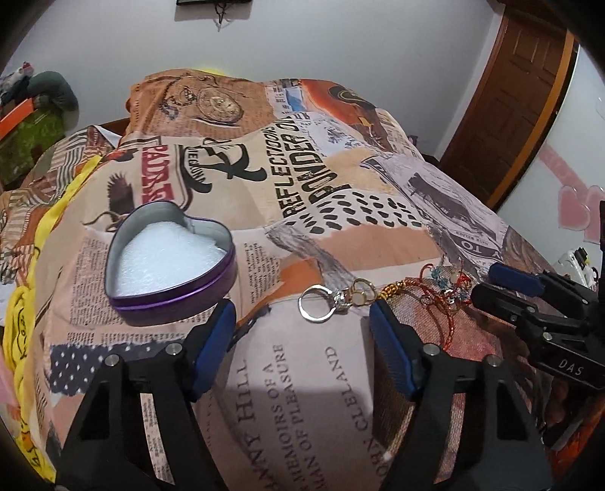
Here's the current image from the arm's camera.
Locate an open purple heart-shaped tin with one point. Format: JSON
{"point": [178, 302]}
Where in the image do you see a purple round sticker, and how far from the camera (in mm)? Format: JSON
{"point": null, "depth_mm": null}
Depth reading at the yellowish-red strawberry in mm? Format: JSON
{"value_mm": null}
